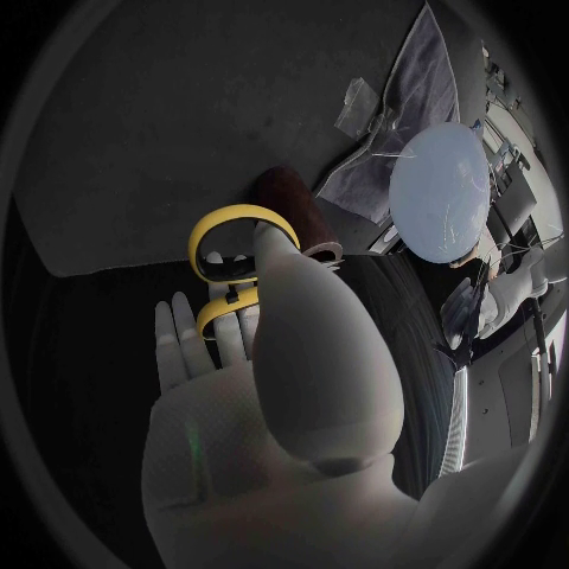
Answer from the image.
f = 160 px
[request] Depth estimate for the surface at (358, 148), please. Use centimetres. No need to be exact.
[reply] Close to 20cm.
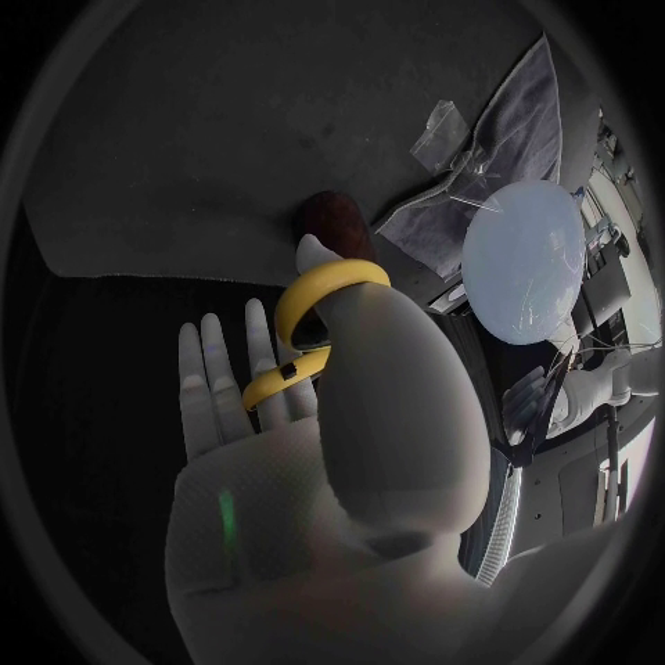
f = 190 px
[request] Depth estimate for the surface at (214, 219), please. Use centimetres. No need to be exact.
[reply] Close to 16cm.
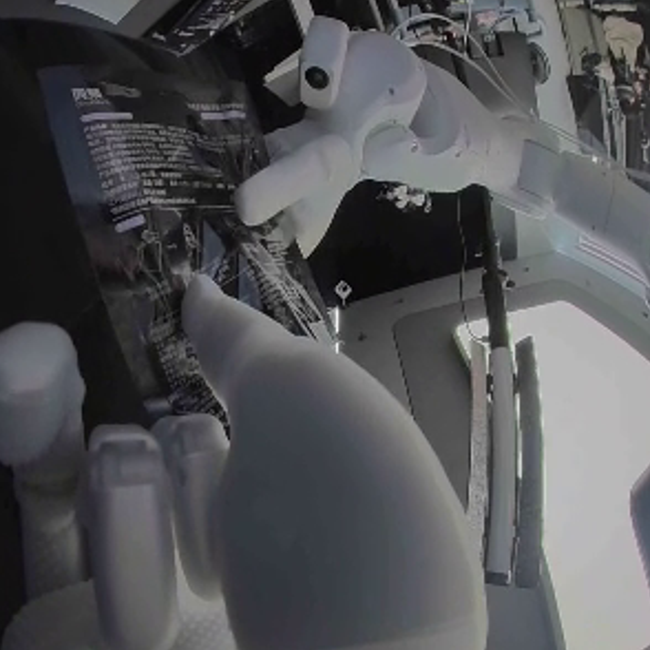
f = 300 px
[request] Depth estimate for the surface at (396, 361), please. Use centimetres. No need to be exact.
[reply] Close to 234cm.
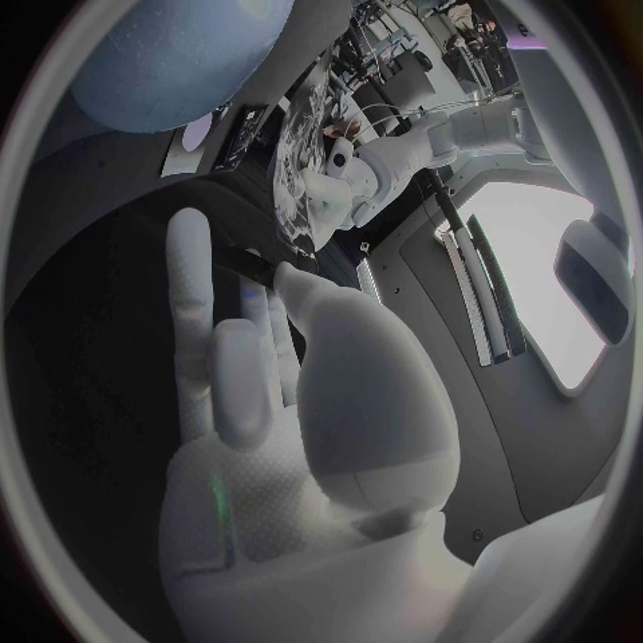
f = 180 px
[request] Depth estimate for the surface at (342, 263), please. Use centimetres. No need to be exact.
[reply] Close to 238cm.
